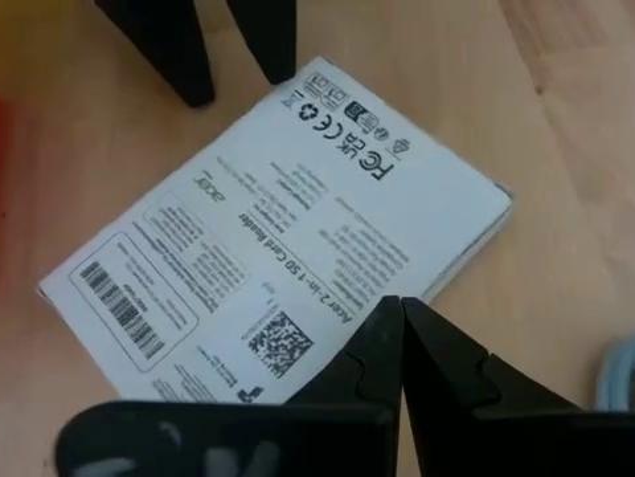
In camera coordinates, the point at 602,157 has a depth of 15 centimeters.
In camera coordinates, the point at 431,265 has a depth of 12 centimeters.
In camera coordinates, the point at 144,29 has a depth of 15 centimeters.
